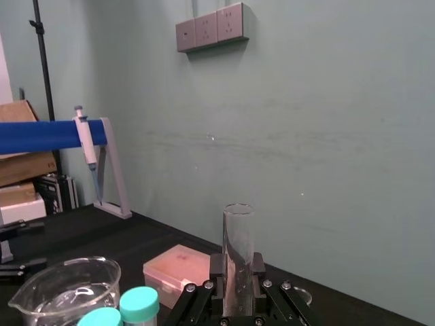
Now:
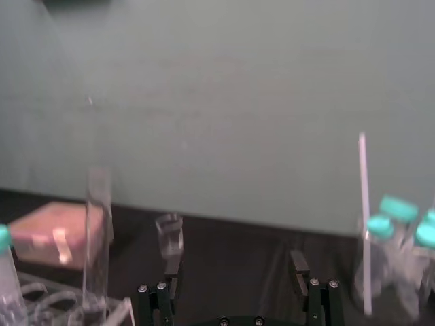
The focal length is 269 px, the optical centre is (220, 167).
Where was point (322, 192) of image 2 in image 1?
out of view
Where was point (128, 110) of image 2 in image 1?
[246, 151]
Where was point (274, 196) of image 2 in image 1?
[410, 268]
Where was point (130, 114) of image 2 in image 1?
[247, 155]
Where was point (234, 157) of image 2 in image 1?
[359, 213]
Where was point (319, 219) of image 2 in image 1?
out of view
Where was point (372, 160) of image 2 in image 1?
out of view
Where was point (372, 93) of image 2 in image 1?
out of view
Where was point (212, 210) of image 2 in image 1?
[325, 268]
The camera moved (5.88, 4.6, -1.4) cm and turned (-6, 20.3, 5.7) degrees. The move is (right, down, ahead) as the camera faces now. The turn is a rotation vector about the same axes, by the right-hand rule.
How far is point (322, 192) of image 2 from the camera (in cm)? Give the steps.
Same point in image 1: out of view, so can't triangulate
Depth ~ 71.4 cm
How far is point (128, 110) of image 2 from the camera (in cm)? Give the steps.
Same point in image 1: (246, 151)
Lens distortion: small
With the camera's turn undone = (246, 151) rotated by (6, -20.3, -5.7) degrees = (146, 124)
Disparity in x = 146 - 128 = 18 px
Pixels from centre = 146 - 220 = -74 px
Depth = (focal length * move right - pixels from centre * move ahead) / disparity = (269 * 5.88 - (-74) * (-1.4)) / 18 = (1581.72 - 103.6) / 18 = 1478.12 / 18 = 82.1 cm
